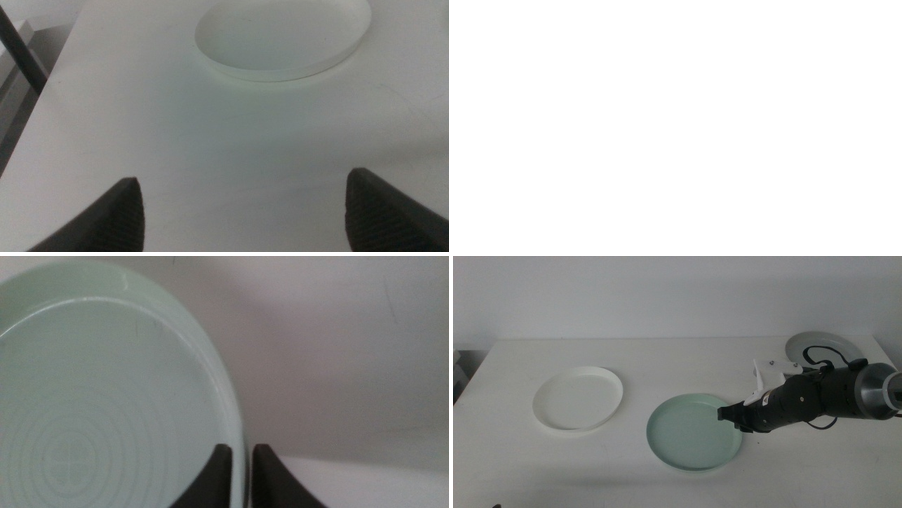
Ignoring sideways offset, the dark pole at (7, 33) is ahead of the fingertips along the gripper's axis by 28.3 centimetres.
The end effector points straight at the dark pole at (7, 33) after shifting 23.7 centimetres left and 0.6 centimetres up.
